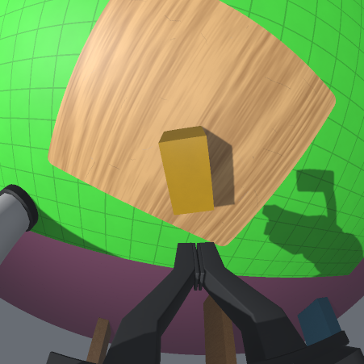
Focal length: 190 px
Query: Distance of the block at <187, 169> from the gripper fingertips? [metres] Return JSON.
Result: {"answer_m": 0.098}
